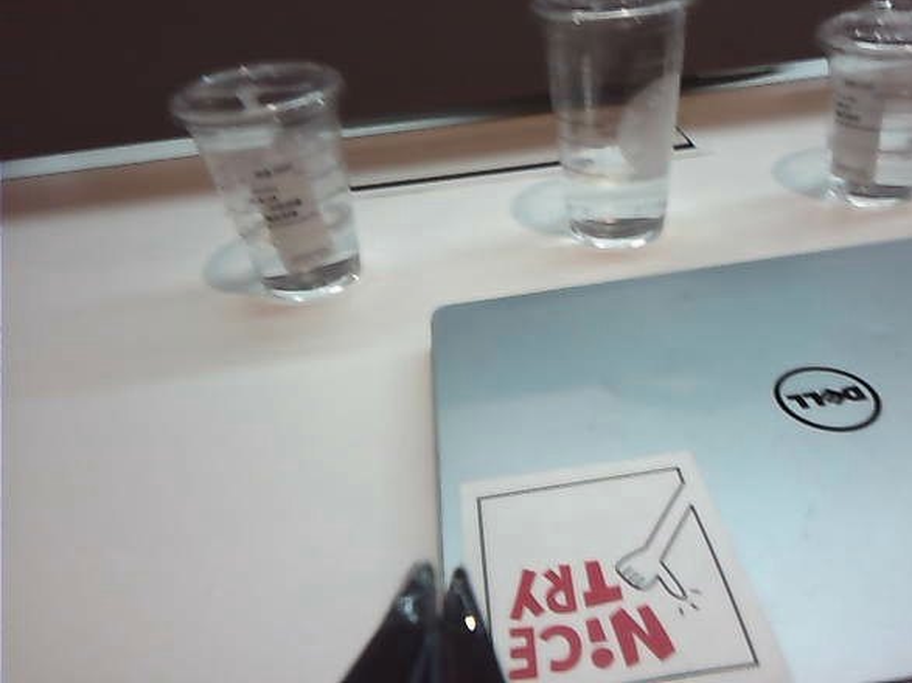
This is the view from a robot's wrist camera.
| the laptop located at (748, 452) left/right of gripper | right |
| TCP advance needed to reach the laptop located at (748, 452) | 14.9 cm |
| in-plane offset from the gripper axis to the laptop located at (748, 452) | right by 10.0 cm and down by 10.0 cm |
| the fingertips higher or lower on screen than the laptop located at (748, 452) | lower |
